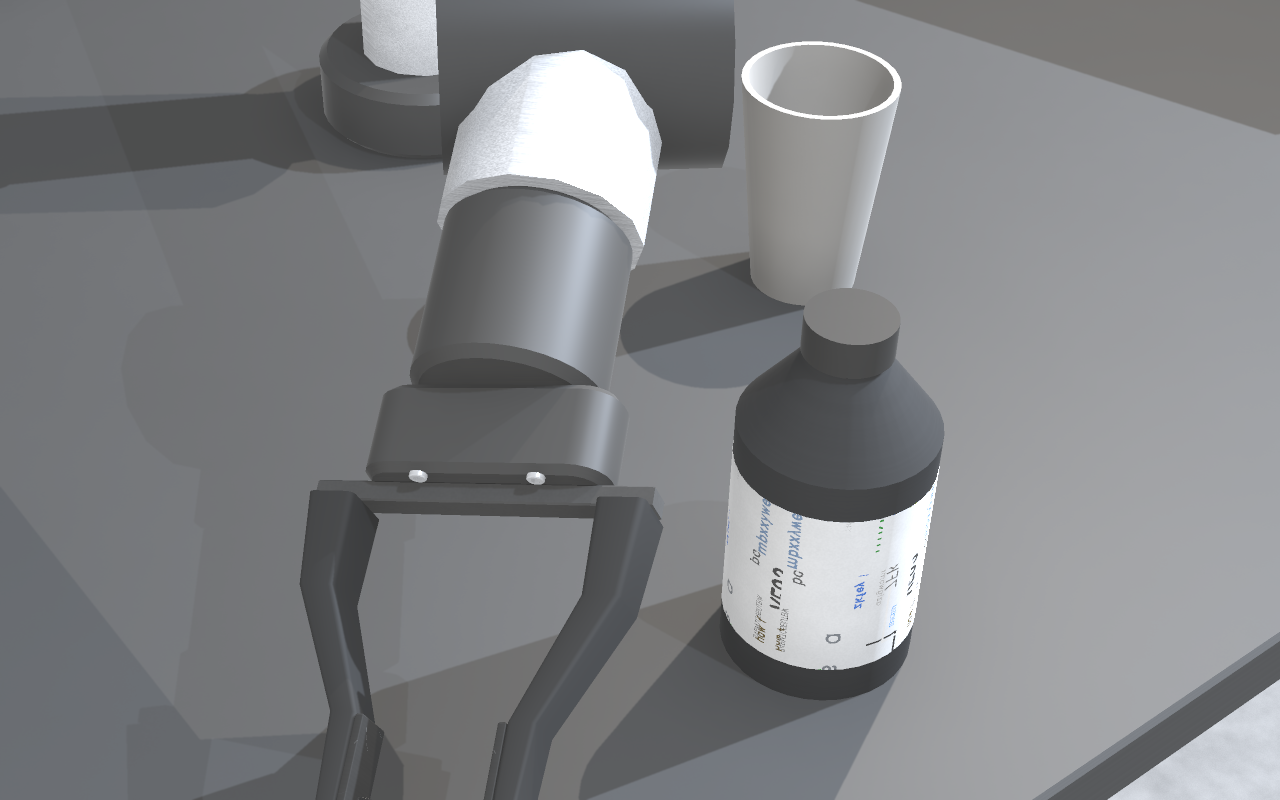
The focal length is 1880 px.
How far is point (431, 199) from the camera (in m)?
0.877
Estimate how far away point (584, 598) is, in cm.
47.6
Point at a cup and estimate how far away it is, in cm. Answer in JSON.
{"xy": [813, 162], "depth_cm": 76.5}
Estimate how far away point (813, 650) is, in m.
0.623
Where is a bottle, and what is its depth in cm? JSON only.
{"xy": [830, 506], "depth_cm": 58.3}
